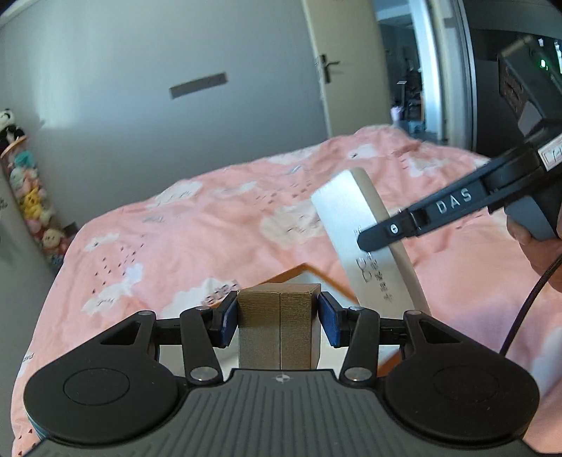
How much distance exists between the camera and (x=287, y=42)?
5.417 feet

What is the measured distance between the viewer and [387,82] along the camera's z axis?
196.6 centimetres

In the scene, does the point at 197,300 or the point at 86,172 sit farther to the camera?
the point at 86,172

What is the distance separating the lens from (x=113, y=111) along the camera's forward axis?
1425 mm

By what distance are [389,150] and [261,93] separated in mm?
1223

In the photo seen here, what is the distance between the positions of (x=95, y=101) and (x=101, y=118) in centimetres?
14.8

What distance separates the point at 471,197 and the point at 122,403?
0.16m

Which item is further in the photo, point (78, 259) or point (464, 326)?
point (78, 259)

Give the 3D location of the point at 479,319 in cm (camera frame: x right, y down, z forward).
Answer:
(23.7, 10.0, 23.4)

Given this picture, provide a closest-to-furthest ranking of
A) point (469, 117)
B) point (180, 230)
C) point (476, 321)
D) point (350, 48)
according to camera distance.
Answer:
point (476, 321)
point (180, 230)
point (469, 117)
point (350, 48)

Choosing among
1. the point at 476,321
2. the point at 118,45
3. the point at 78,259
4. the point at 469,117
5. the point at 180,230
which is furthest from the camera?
the point at 469,117

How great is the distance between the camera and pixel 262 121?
73.32 inches

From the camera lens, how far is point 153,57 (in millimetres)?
1384

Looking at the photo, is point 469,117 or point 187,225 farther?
point 469,117

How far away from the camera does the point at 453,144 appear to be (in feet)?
5.72

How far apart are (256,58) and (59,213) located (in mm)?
1932

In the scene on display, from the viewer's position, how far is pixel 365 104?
1.98m

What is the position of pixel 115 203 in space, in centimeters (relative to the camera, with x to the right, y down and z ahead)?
(-124.0, -23.9, 167.2)

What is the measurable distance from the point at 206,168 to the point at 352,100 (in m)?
1.31

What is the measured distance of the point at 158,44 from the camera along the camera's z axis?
135.1 cm

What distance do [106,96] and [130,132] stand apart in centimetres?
35.9

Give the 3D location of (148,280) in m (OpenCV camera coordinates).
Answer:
(-0.283, 0.095, 0.503)

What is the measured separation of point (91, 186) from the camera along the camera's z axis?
1.54 meters
